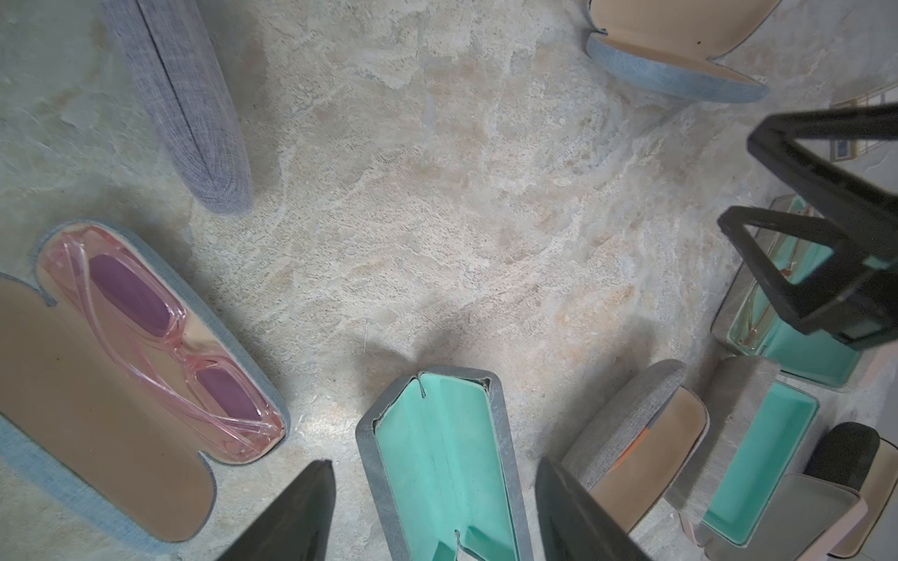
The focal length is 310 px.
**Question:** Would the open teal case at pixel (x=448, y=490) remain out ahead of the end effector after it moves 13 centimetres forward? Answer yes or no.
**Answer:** no

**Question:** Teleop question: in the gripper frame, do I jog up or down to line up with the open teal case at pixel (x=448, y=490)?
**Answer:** down

